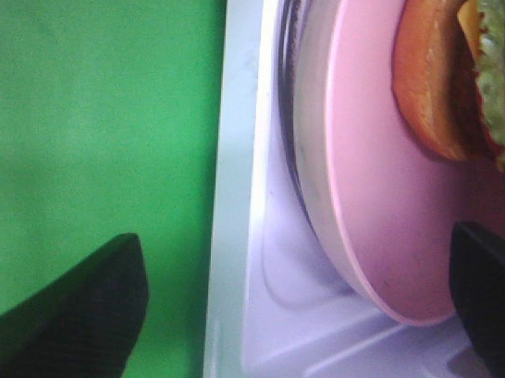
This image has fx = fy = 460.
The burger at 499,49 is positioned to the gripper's right.
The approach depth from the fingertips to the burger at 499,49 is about 10.4 centimeters.
